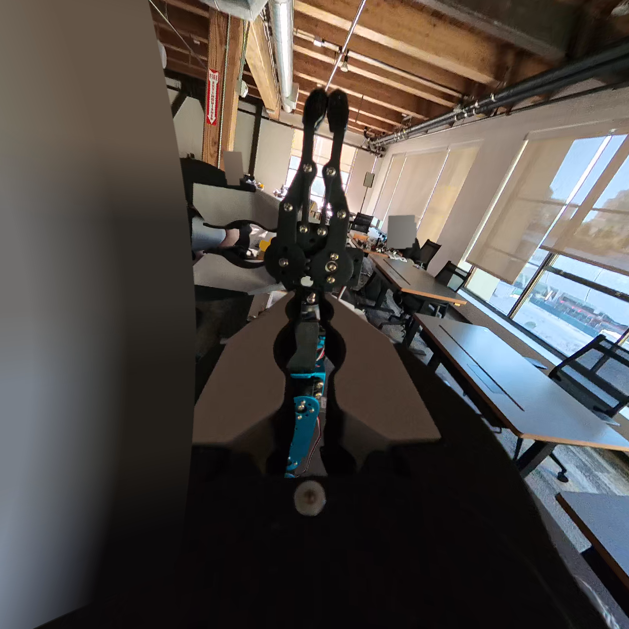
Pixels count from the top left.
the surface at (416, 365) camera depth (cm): 9
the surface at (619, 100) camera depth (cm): 280
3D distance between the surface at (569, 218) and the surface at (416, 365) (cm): 468
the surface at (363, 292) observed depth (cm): 411
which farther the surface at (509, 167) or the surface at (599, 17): surface at (509, 167)
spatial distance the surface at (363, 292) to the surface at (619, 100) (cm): 340
